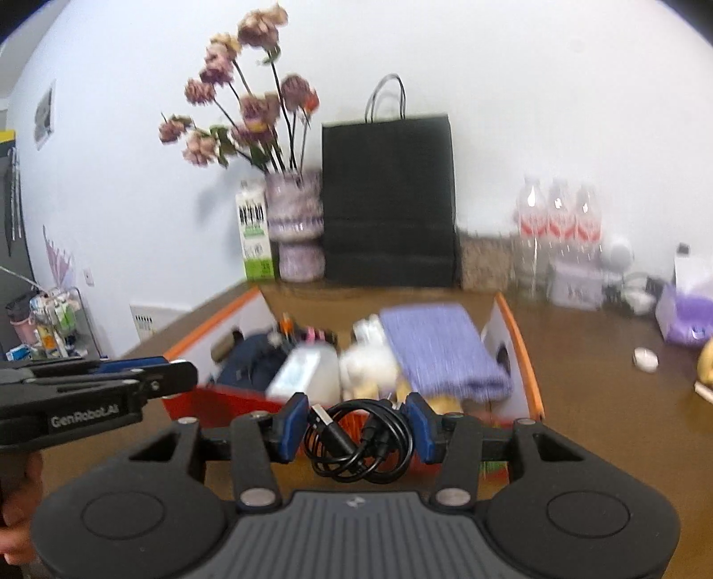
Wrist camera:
From the camera's point of view, which is nearer: the white bottle at [308, 372] or point [536, 442]? -> Point [536, 442].
How much more depth does point [182, 288] have than the white plush at [370, 368]? (Unit: metres) Round it. -> 0.71 m.
How far is the purple cloth at [439, 348] from me, looking through this camera? (Unit: metres) Round it. -> 0.29 m.
